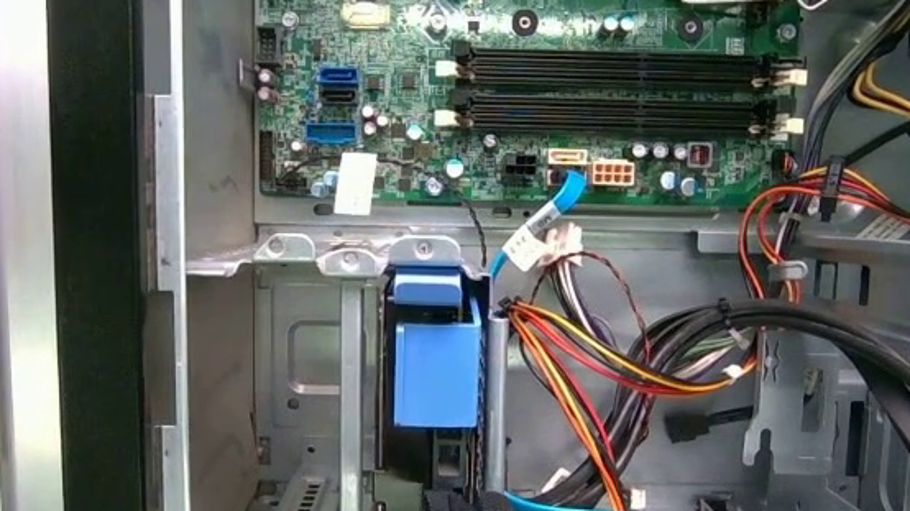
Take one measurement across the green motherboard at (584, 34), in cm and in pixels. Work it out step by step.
Actual size ≈ 24.5 cm
Endpoints: (256, 28), (798, 39)
Apparent size = √((798 - 256)² + (39 - 28)²) = 542 px
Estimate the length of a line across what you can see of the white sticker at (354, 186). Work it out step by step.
Actual size ≈ 2.3 cm
Endpoints: (351, 214), (359, 154)
Apparent size = √((359 - 351)² + (214 - 154)²) = 61 px
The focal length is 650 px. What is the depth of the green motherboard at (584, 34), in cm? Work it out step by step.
Depth = focal length × actual size / apparent size = 650 × 24.5 / 542 = 29.4 cm
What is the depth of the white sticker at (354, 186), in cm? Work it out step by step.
Depth = focal length × actual size / apparent size = 650 × 2.3 / 61 = 24.5 cm
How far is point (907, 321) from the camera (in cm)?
22.6
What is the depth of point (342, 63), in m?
0.292
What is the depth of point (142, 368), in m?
0.147
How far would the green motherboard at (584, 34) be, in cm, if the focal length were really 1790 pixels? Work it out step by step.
Depth = focal length × actual size / apparent size = 1790 × 24.5 / 542 = 80.9 cm
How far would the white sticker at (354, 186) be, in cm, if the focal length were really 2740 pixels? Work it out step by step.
Depth = focal length × actual size / apparent size = 2740 × 2.3 / 61 = 103.3 cm
